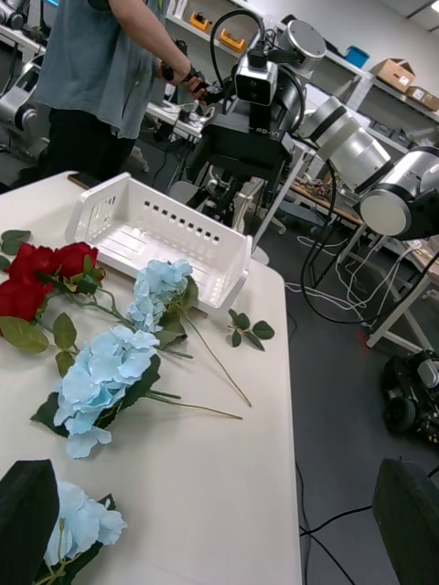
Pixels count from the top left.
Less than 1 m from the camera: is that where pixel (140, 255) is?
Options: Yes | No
Yes
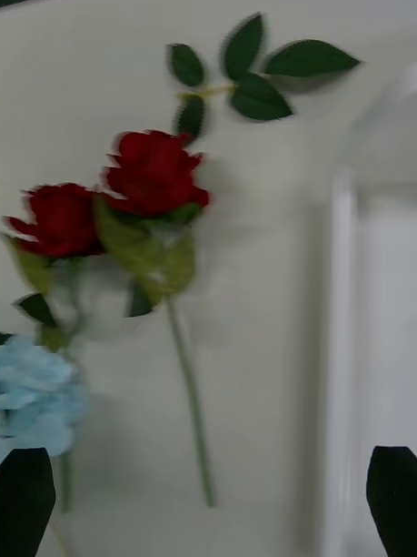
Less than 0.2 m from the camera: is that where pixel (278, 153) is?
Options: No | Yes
No
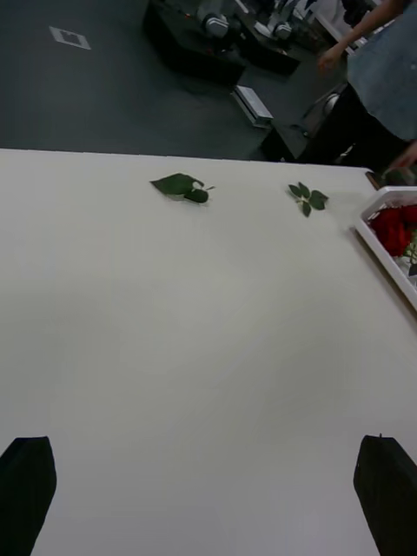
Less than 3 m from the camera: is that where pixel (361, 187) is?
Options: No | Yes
Yes
